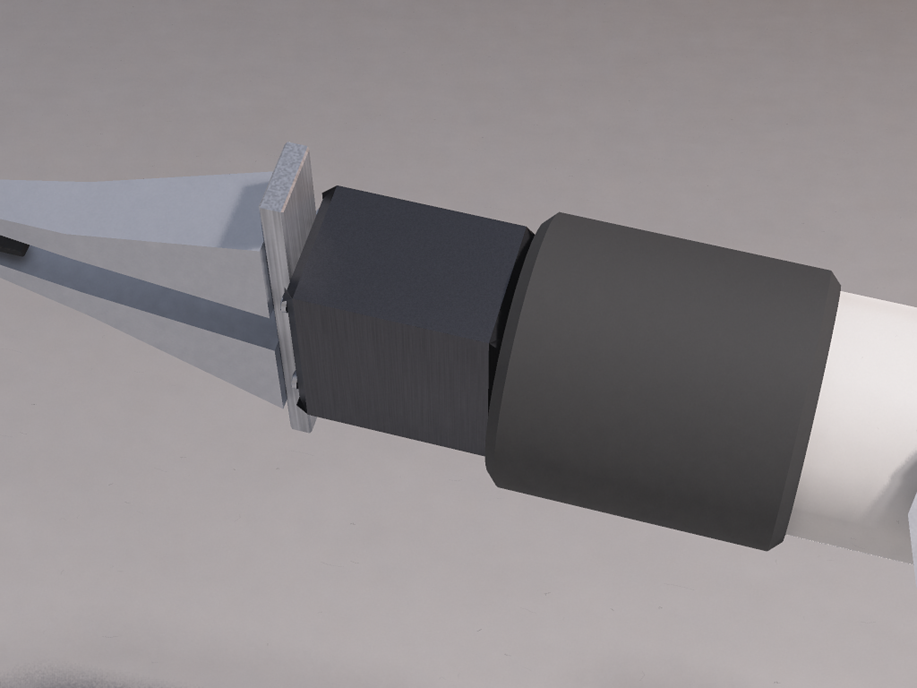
Which is closer to the camera if you compare point column 132, row 167 and point column 21, row 194? Answer in a sentence.
=> It looks like point column 21, row 194 is nearer.
Say the depth of point column 378, row 387. I need it in cm. Tell me briefly.
=> Roughly 48.6 centimetres.
Say how far point column 607, row 519 is from point column 11, row 218. I need it in cm. Tell me briefly.
=> Estimated: 46.7 centimetres.
Is it the case that point column 299, row 263 is closer to the camera than point column 607, row 519?
=> yes
depth from camera for point column 359, row 233
I need it in cm. Tell me briefly.
=> 47.4 centimetres from the camera.
I want to know how far point column 11, row 218 is from the camera. I need it in cm. Tell me briefly.
=> 49.1 centimetres.
